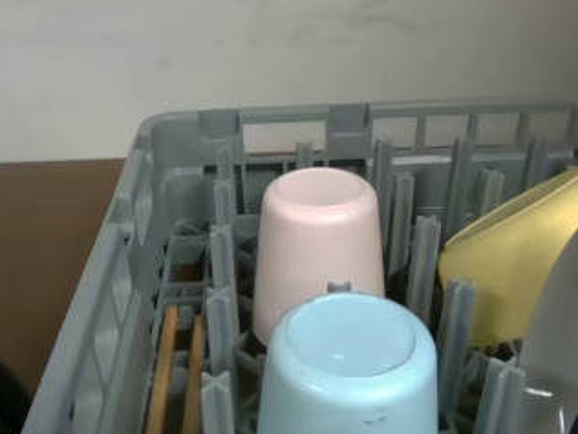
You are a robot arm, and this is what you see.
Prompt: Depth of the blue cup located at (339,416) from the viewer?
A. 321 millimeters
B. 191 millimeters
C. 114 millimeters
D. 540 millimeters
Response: B

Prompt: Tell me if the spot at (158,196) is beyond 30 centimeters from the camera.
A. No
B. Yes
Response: B

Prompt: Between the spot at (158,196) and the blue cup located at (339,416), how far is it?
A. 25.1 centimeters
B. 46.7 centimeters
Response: A

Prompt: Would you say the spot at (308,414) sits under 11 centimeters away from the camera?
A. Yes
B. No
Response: B

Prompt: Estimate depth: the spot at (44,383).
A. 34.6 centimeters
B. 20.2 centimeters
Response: B

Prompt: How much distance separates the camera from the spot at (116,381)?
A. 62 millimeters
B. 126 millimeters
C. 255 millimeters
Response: C

